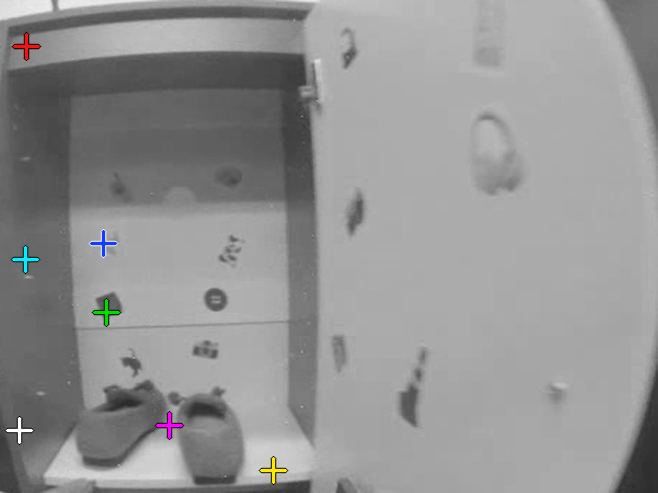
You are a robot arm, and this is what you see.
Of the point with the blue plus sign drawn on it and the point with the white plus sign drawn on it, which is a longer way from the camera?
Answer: point with the blue plus sign drawn on it
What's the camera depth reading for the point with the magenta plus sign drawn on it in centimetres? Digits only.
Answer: 60.3
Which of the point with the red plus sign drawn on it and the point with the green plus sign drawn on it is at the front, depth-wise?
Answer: point with the red plus sign drawn on it
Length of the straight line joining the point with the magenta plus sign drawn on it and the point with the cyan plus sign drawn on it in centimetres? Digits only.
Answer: 35.0
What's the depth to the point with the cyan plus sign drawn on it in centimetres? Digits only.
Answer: 46.6
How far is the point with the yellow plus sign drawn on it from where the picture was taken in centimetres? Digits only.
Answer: 49.8
